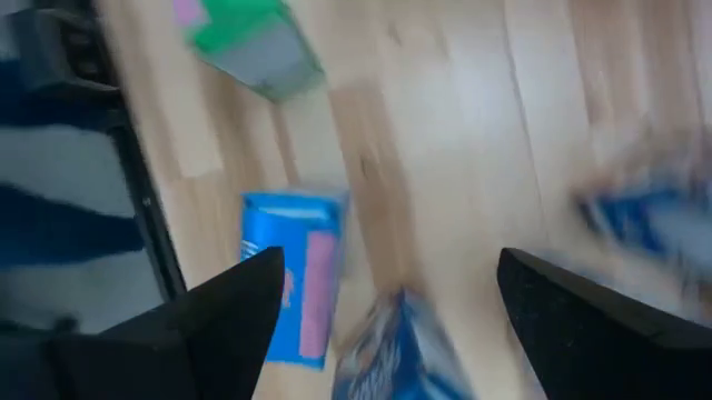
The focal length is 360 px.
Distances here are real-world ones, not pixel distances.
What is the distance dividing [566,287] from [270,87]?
0.653ft

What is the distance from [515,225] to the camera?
261 millimetres

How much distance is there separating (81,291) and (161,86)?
0.554 feet

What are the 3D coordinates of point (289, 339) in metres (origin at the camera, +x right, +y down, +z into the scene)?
(-0.028, 0.056, 0.147)

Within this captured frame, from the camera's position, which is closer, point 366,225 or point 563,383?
point 563,383

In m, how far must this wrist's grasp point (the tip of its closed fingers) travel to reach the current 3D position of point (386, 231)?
0.156

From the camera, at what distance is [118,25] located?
255mm

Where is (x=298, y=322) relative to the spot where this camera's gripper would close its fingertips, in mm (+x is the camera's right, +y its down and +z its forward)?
(-35, 31, 37)

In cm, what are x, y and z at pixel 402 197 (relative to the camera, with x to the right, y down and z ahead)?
(3.2, -0.3, 26.2)

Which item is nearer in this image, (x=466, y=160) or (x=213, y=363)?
(x=213, y=363)

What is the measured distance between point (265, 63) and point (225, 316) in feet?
0.493

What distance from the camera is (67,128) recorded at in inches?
10.26

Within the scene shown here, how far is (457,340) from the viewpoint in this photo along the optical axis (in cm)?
27.0

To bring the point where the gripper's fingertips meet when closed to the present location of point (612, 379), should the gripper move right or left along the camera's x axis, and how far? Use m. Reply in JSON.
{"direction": "right", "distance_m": 0.036}

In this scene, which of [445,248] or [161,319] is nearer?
[161,319]

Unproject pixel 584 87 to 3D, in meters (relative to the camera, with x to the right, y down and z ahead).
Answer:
(0.159, -0.080, 0.251)

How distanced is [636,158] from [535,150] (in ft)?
0.239

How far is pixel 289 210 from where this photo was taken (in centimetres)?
14.3

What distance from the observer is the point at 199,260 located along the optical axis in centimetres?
27.0

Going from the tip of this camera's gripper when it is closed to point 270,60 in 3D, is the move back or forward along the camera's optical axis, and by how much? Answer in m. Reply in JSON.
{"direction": "forward", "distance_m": 0.074}

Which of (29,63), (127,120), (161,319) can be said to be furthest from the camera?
(127,120)

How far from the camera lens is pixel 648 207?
25.8 cm

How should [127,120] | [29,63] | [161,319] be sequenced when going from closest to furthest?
1. [161,319]
2. [29,63]
3. [127,120]

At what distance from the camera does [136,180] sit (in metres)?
0.263

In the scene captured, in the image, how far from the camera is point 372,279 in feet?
0.879

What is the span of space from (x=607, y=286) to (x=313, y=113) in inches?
9.87

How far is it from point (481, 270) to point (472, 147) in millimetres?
91
